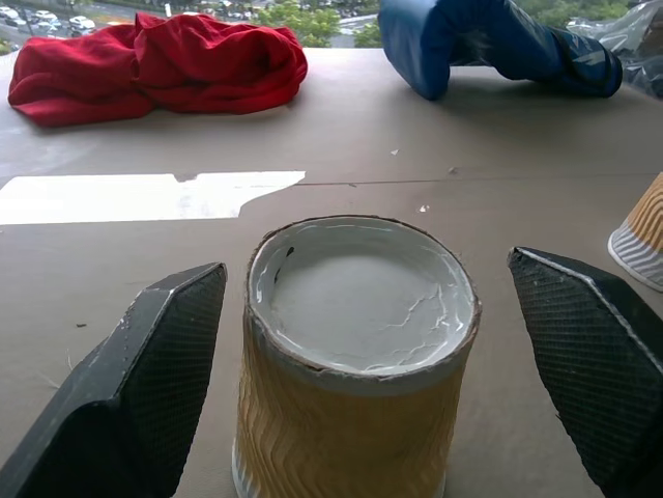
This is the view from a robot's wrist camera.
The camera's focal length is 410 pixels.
**closest to cam between the spot at pixel (x=194, y=23) and the upturned cup at (x=358, y=352)? Use a full sentence.**
Of the spot at pixel (x=194, y=23) and the upturned cup at (x=358, y=352), the one in front from the camera's view is the upturned cup at (x=358, y=352).

**closest to cam between the spot at pixel (x=241, y=406) and the spot at pixel (x=24, y=244)? Use a full sentence.**
Of the spot at pixel (x=241, y=406) and the spot at pixel (x=24, y=244), the one in front from the camera's view is the spot at pixel (x=241, y=406).

**closest to cam between the spot at pixel (x=242, y=387) and the spot at pixel (x=608, y=420)? Use a full sentence.**
Of the spot at pixel (x=242, y=387) and the spot at pixel (x=608, y=420), the one in front from the camera's view is the spot at pixel (x=608, y=420).

**closest to cam between the spot at pixel (x=96, y=316) and the spot at pixel (x=361, y=267)? Use a full sentence.**
Of the spot at pixel (x=96, y=316) and the spot at pixel (x=361, y=267), the one in front from the camera's view is the spot at pixel (x=361, y=267).

**Say how far the upturned cup at (x=358, y=352) is from the spot at pixel (x=24, y=244). (Unit: centimetres) Use a full sentence.**
distance from the upturned cup at (x=358, y=352) to the spot at pixel (x=24, y=244) is roughly 20.7 cm

**Roughly how far is the spot at pixel (x=194, y=23) from the spot at pixel (x=241, y=406) in the actual scene? (Unit: centimetres) Use a full sentence.**
As the crow flies, the spot at pixel (x=194, y=23) to the spot at pixel (x=241, y=406) is 36.7 cm.

